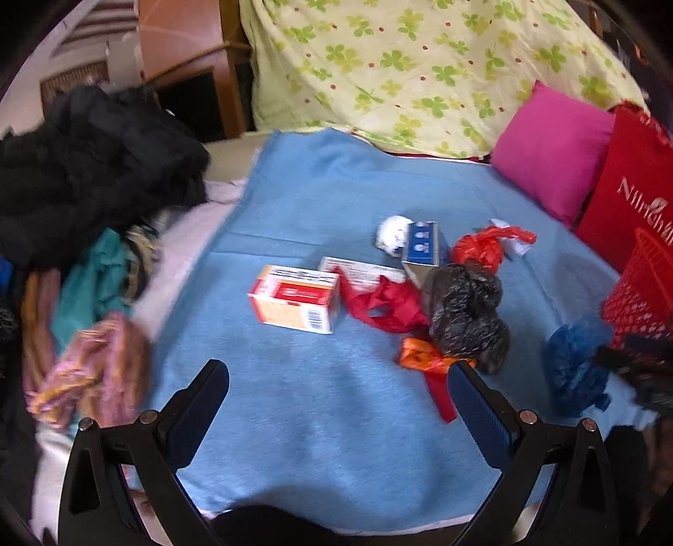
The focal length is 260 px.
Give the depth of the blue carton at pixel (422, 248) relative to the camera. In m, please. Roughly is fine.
About 0.27 meters.
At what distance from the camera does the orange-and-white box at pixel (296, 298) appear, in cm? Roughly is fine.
About 23 centimeters.
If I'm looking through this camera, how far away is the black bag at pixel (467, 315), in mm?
About 194 millimeters.
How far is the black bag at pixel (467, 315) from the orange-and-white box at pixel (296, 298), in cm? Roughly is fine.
About 15 centimeters.
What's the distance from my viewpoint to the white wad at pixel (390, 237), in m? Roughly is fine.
About 0.32 meters.
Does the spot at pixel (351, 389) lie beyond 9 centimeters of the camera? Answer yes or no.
Yes.
